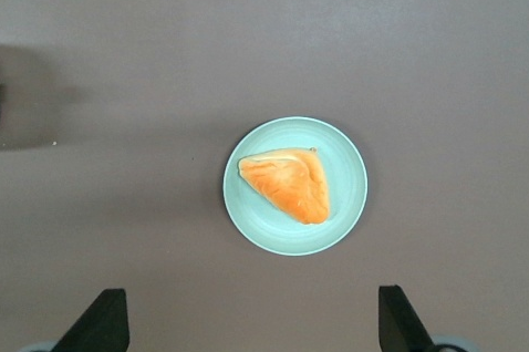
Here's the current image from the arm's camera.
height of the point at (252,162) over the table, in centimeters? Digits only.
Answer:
2.7
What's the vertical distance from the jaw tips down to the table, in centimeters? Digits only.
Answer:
45.1
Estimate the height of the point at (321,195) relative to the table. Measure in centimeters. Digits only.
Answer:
1.8
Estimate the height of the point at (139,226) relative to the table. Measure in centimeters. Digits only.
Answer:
0.0
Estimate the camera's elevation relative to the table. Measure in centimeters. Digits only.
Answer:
59.6
